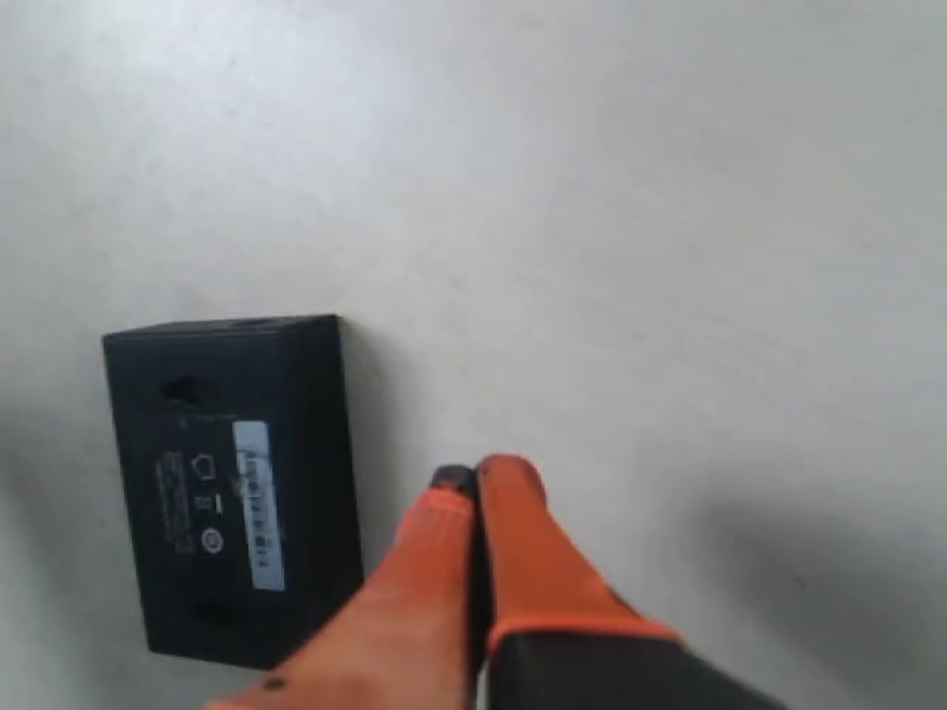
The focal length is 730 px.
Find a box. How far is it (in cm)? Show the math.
Position in the image: (234, 485)
Endpoints: (126, 505), (354, 482)
Apparent span = sqrt((354 - 126)**2 + (505 - 482)**2) = 229 px
Physical span ~ 5.2 cm
Depth = focal length * physical span / apparent span = 730 * 5.2 / 229 = 16.6 cm
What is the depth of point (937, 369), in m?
0.123
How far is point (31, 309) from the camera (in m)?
0.207
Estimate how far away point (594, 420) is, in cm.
14.8
